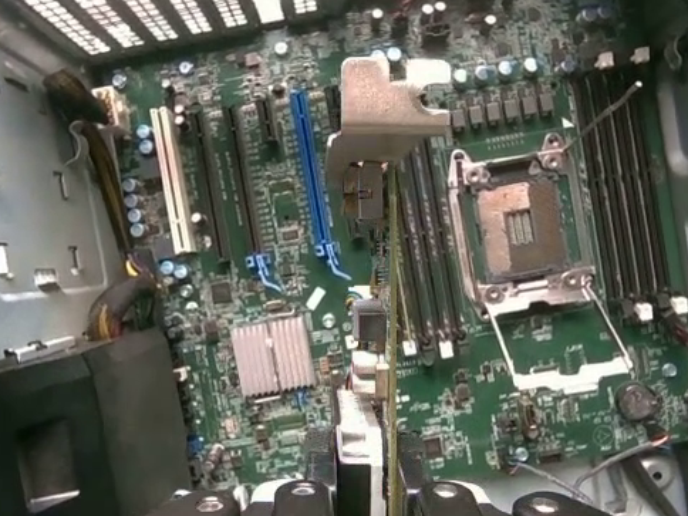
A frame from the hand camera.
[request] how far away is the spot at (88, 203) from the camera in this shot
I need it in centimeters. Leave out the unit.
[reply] 30.8
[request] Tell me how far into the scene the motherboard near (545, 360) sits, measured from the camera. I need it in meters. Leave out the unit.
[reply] 0.335
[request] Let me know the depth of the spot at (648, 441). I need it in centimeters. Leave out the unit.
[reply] 33.0
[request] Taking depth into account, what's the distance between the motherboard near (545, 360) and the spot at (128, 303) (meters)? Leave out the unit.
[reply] 0.238
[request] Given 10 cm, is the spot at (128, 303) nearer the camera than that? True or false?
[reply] false
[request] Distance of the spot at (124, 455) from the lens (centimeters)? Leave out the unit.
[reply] 23.5
